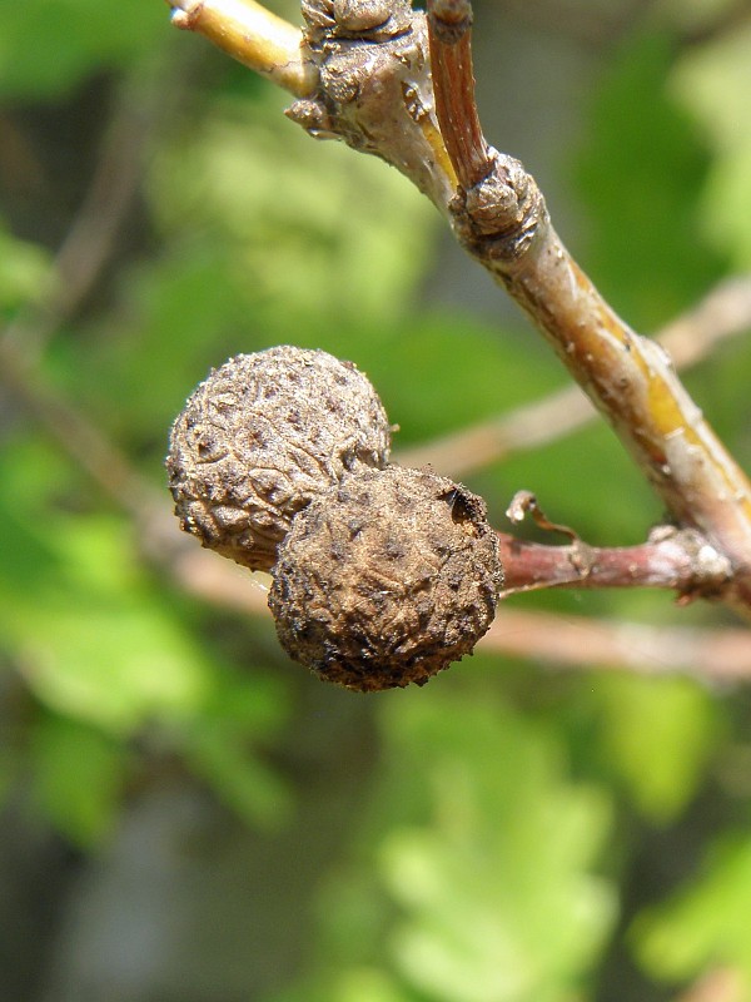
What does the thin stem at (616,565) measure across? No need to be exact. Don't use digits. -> three millimetres
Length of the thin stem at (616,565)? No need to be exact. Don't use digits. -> seventeen millimetres
